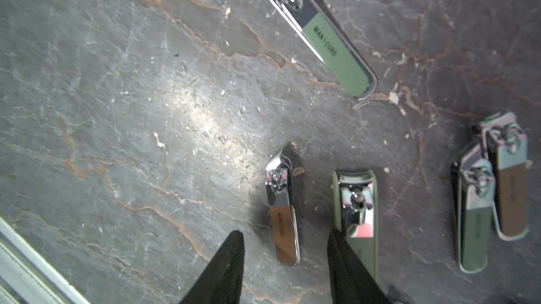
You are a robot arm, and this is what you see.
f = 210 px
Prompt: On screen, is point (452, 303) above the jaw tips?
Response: No.

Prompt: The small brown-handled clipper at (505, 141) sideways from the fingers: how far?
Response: It's 87 millimetres to the right.

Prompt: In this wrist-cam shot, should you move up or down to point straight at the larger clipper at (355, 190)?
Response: The answer is up.

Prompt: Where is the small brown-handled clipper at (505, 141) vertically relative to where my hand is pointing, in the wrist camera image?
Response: Around 48 millimetres up, I think.

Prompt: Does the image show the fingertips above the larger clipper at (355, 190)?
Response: No.

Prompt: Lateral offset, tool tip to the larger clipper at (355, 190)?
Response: Should be 29 millimetres to the right.

